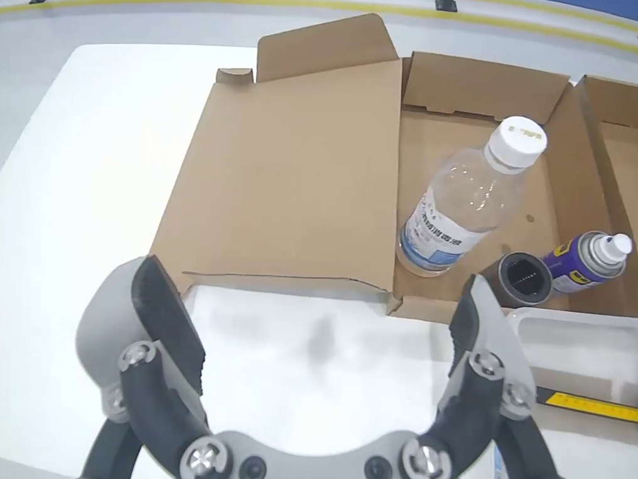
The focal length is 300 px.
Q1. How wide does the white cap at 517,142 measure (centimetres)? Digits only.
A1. 3.0

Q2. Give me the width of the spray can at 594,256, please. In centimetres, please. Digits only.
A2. 4.4

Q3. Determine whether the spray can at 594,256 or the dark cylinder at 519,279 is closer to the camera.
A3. spray can

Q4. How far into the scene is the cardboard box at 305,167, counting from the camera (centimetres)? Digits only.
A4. 34.0

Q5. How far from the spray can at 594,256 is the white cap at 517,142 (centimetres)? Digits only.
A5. 14.7

